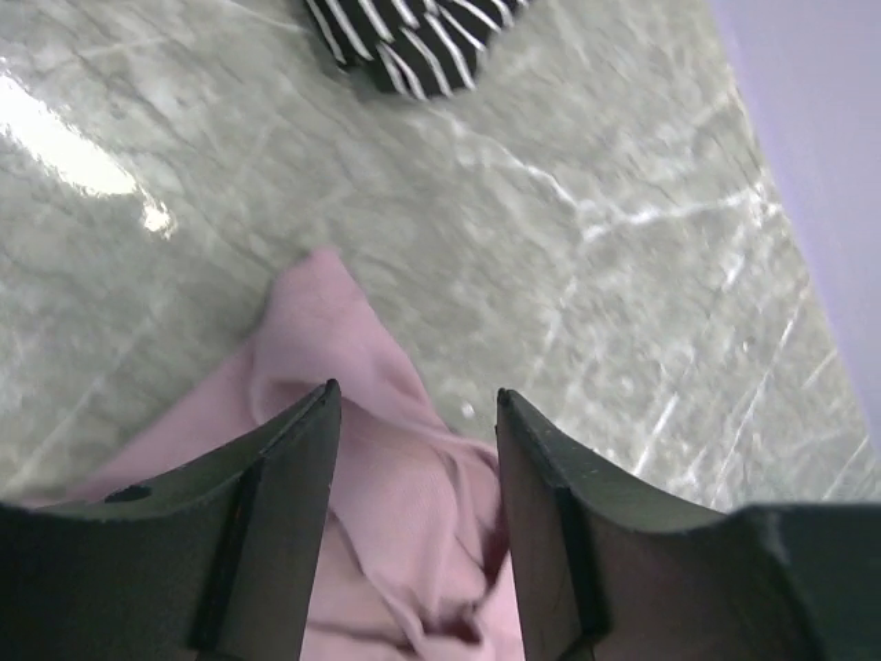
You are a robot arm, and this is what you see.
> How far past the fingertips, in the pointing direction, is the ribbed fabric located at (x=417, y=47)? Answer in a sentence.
The fingertips would come level with the ribbed fabric located at (x=417, y=47) after a forward move of 11.6 centimetres.
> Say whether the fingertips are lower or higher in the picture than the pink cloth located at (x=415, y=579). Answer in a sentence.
The fingertips are higher in the picture.
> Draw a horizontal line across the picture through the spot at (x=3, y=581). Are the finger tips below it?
No.
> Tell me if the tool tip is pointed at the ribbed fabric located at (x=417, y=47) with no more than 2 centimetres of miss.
No
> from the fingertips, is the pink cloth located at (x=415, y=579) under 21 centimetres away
Yes
